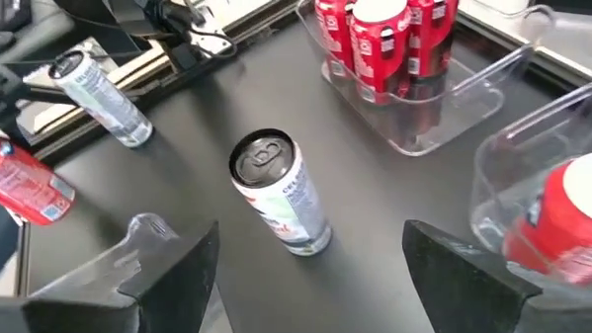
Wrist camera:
Q: Does a push to the left in the image carry the smooth red can at pixel [549, 238] away from or toward the red soda can at pixel [331, 28]?
A: Toward
Q: If a caption for this image read 'the red soda can at pixel [331, 28] is on the left, the smooth red can at pixel [549, 238] is on the right', would the caption contain an error?
A: No
Q: With only the camera's flash as light, would the smooth red can at pixel [549, 238] receive more flash light than the red soda can at pixel [331, 28]?
A: Yes
